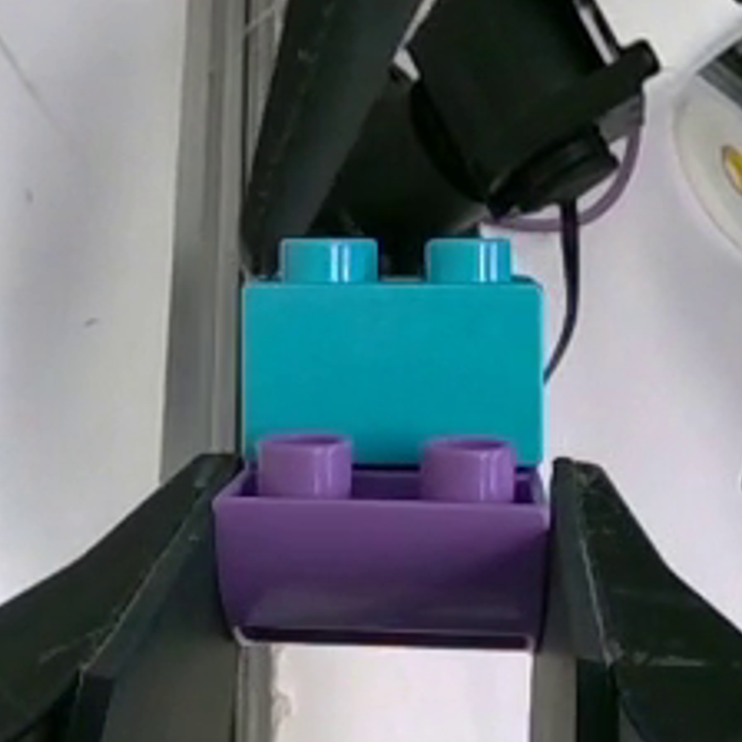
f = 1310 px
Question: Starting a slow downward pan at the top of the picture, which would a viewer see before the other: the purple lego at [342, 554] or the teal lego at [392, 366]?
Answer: The teal lego

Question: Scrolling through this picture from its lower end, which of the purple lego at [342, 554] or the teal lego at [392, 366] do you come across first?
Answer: The purple lego

